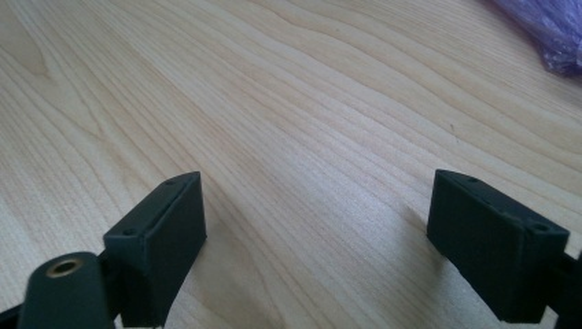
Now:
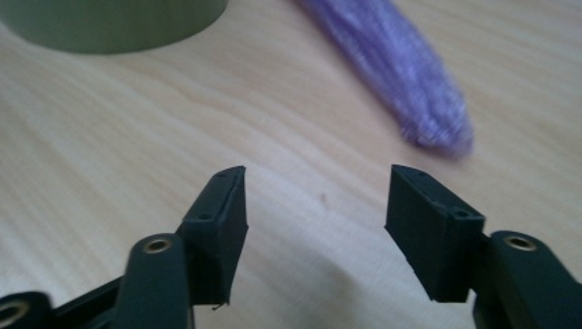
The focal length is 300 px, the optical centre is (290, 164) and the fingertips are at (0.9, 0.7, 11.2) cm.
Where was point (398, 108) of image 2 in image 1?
[545, 28]
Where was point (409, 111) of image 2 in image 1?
[563, 30]
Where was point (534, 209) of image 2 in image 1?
out of view
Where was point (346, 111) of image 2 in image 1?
[470, 36]
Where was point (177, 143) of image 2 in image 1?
[281, 65]
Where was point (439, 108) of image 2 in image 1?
out of view
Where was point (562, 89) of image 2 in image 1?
out of view
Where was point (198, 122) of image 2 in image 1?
[300, 45]
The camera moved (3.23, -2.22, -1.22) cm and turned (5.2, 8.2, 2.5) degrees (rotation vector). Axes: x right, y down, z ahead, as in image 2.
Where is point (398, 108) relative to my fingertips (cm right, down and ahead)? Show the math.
In image 1: (545, 28)
Lens distortion: small
With the camera's turn undone = (545, 28) rotated by (-5.2, -8.2, -2.5) degrees = (467, 62)
Disparity in x = 467 - 398 = 69 px
Pixels from centre = 467 - 290 = 177 px
Depth = (focal length × move right - pixels from centre × move ahead) / disparity = (300 × 3.23 - 177 × (-1.22)) / 69 = (969 - (-215.94)) / 69 = 1184.94 / 69 = 17.2 cm
Right of the camera = (x - centre x) × depth / focal length = (398 - 290) × 17.2 / 300 = 6.2 cm
Down from the camera = (y - centre y) × depth / focal length = (108 - 164) × 17.2 / 300 = -3.2 cm
From the fingertips = (right, down, depth) - fingertips = (6.2, -3.2, 17.2) - (0.9, 0.7, 11.2) = (5.3, -3.9, 6.0) cm
Would closing now pinch that exact spot? no
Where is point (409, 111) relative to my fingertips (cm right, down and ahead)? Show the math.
In image 1: (563, 30)
Lens distortion: small
With the camera's turn undone = (563, 30) rotated by (-5.2, -8.2, -2.5) degrees = (481, 64)
Disparity in x = 481 - 409 = 72 px
Pixels from centre = 481 - 290 = 191 px
Depth = (focal length × move right - pixels from centre × move ahead) / disparity = (300 × 3.23 - 191 × (-1.22)) / 72 = (969 - (-233.02)) / 72 = 1202.02 / 72 = 16.7 cm
Right of the camera = (x - centre x) × depth / focal length = (409 - 290) × 16.7 / 300 = 6.6 cm
Down from the camera = (y - centre y) × depth / focal length = (111 - 164) × 16.7 / 300 = -3.0 cm
From the fingertips = (right, down, depth) - fingertips = (6.6, -3.0, 16.7) - (0.9, 0.7, 11.2) = (5.7, -3.7, 5.5) cm
Would closing now pinch that exact spot? no
